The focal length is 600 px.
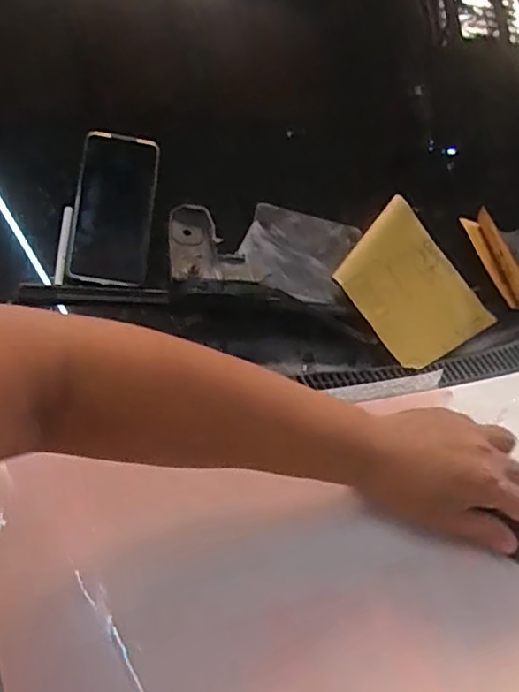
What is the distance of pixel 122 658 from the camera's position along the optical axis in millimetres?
389

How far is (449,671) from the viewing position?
0.431 meters

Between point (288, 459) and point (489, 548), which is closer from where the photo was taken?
point (288, 459)

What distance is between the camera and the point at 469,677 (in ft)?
1.420

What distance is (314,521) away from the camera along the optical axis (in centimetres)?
46.4

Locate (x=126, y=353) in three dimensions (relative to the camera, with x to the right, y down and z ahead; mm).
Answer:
(-75, 4, 336)

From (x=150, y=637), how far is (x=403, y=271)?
437 millimetres

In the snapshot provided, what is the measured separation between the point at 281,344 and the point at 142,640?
29.9cm

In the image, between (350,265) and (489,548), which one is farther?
(350,265)

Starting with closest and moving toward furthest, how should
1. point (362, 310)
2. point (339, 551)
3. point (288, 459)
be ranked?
1. point (288, 459)
2. point (339, 551)
3. point (362, 310)

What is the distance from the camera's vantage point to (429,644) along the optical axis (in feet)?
1.434

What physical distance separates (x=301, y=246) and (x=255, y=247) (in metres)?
0.050

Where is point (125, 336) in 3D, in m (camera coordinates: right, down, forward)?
(-0.077, -0.006, 0.341)

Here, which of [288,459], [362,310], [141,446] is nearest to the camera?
[141,446]

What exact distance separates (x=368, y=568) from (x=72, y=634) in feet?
0.690

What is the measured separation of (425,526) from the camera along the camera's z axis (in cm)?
46.4

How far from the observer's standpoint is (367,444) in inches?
16.61

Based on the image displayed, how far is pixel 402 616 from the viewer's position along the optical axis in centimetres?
44.3

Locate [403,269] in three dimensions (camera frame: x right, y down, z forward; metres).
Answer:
(0.156, -0.083, 0.658)

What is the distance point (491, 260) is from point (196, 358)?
0.501m

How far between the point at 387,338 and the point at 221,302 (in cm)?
17.2

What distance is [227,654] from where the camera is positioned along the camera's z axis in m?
0.405

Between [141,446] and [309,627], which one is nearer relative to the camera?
[141,446]
